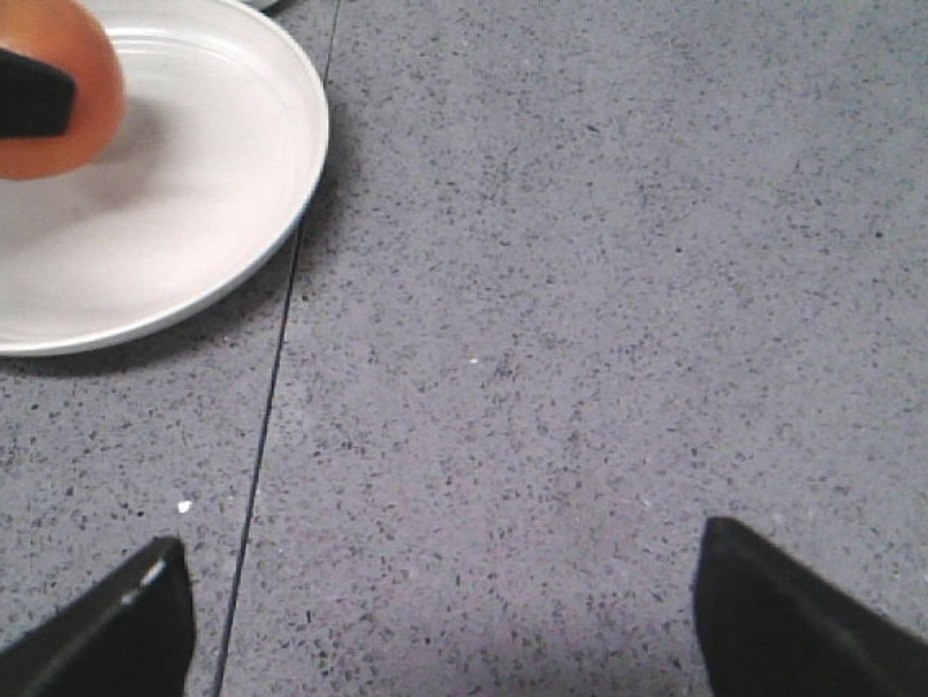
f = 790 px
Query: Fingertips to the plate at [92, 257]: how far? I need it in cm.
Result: 24.9 centimeters.
